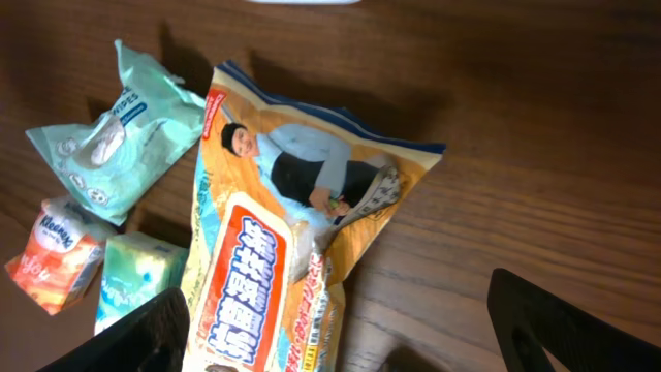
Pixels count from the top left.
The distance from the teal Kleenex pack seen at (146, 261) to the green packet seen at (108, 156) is 6.9 cm.
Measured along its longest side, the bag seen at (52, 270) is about 7.2 cm.
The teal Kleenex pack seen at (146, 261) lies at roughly 20.9 cm from the camera.
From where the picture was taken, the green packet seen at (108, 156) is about 20.4 cm away.
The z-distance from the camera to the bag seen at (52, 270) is 23.0 cm.
